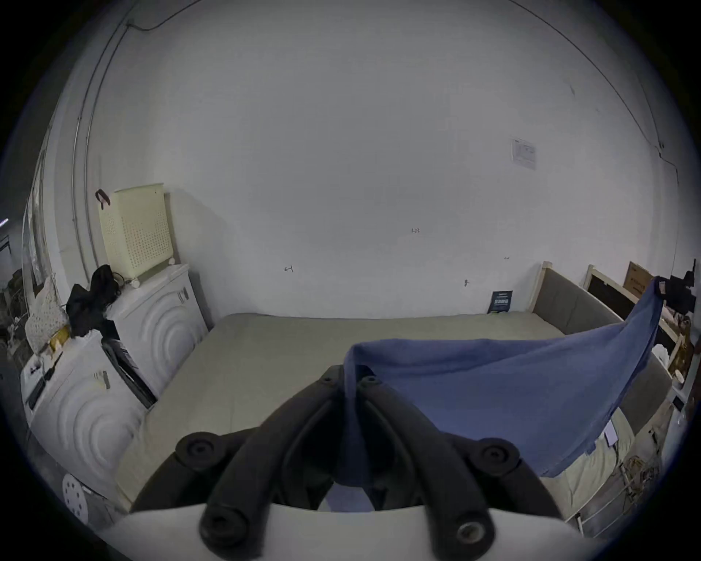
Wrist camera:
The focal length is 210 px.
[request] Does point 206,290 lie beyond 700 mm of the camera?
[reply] Yes
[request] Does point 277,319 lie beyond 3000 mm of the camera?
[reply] No
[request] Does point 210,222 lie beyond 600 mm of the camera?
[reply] Yes
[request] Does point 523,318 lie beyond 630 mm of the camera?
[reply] Yes
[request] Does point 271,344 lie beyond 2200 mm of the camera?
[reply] No
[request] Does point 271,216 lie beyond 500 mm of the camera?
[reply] Yes
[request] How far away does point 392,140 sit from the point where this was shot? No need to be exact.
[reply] 784 mm
